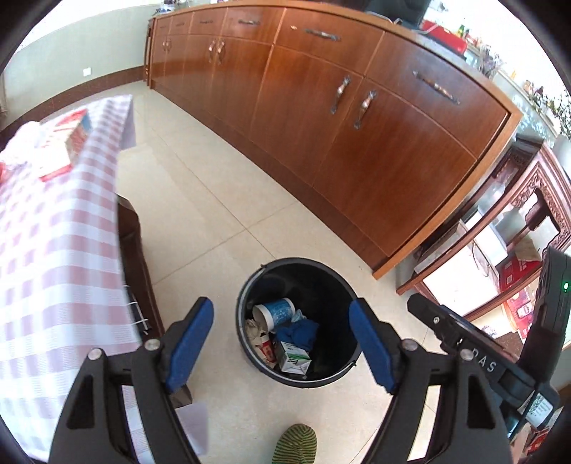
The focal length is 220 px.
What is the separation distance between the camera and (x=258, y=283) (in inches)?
16.03

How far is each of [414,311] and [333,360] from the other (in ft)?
1.026

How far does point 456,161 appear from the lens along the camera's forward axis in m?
0.396

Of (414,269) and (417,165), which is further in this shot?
(414,269)

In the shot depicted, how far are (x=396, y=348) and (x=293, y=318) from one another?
47.5cm

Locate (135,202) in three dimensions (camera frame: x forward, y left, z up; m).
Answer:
(0.688, 0.541, 0.154)

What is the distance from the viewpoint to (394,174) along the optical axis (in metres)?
0.553

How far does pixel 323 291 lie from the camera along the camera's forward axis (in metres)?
0.470

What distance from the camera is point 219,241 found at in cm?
69.5

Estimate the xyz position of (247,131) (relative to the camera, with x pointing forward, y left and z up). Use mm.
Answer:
(892, 144, 508)

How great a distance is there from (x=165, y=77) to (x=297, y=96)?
1.323 meters

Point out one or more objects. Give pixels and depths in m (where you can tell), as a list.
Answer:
- checked tablecloth (53,250)
- black bin (335,371): 0.322 m
- wooden cabinets (357,135): 0.573 m

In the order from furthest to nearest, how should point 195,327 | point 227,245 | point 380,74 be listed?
point 227,245, point 380,74, point 195,327

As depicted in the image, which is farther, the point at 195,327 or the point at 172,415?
the point at 195,327

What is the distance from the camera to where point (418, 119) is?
419 mm

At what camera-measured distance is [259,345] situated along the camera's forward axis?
1.474 ft

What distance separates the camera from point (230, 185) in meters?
0.858

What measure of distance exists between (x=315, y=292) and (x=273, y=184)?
1.920ft
